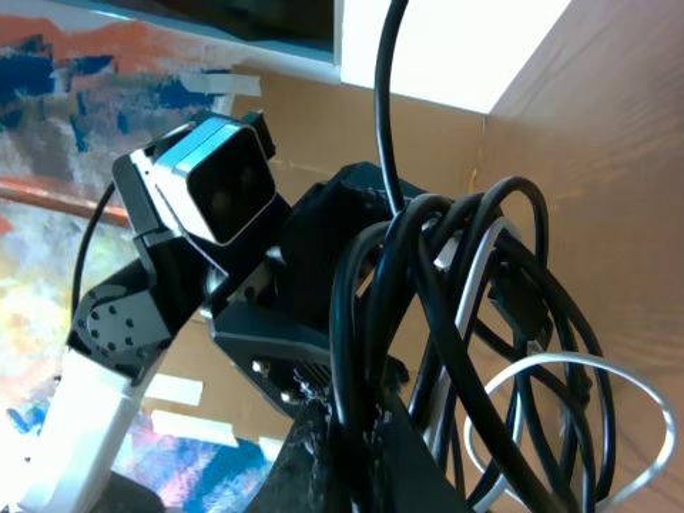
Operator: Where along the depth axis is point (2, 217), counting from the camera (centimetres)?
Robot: 97.8 cm
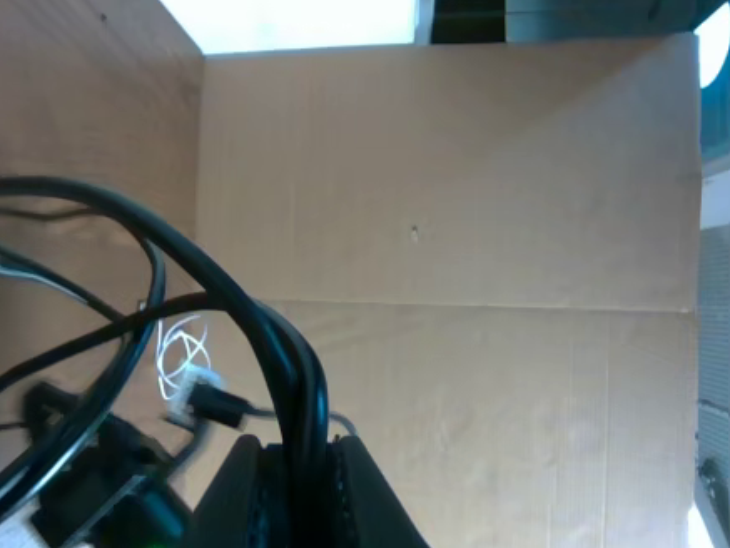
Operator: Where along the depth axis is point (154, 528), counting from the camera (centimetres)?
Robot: 30.0 cm
